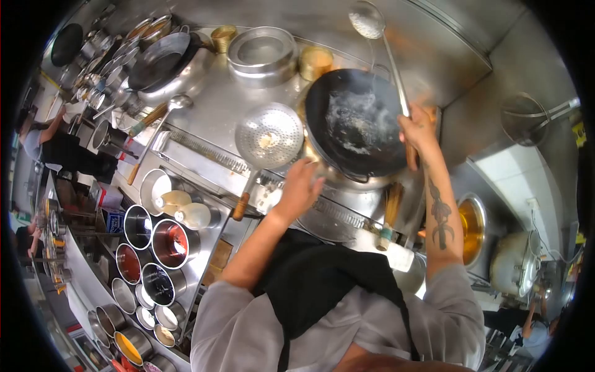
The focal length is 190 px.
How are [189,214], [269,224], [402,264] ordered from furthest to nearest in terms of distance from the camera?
1. [402,264]
2. [189,214]
3. [269,224]

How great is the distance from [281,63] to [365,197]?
71.9 cm

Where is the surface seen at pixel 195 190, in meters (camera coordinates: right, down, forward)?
(-0.425, 0.003, 0.699)

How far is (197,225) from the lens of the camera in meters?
0.53

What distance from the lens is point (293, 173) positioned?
17.98 inches

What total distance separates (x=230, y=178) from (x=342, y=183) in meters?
0.45

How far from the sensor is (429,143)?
0.968ft

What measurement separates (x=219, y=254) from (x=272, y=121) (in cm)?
70.1

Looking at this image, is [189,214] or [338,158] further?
[338,158]

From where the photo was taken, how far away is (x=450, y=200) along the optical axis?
0.30m

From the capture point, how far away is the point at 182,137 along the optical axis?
770 millimetres

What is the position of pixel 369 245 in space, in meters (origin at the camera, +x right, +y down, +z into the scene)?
(0.260, 0.208, 0.655)

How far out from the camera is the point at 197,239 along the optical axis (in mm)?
645

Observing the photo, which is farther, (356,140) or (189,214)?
(356,140)

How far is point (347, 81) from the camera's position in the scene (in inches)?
25.98

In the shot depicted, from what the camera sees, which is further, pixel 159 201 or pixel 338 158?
pixel 338 158

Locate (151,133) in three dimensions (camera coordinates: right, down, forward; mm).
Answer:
(-692, -264, 660)

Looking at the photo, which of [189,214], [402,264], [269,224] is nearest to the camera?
[269,224]

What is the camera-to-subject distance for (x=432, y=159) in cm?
29.8

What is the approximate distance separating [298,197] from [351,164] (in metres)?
0.34

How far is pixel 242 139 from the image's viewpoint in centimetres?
70.4

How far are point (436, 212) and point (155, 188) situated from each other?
3.039ft

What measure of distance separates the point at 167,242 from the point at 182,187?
23.8 cm
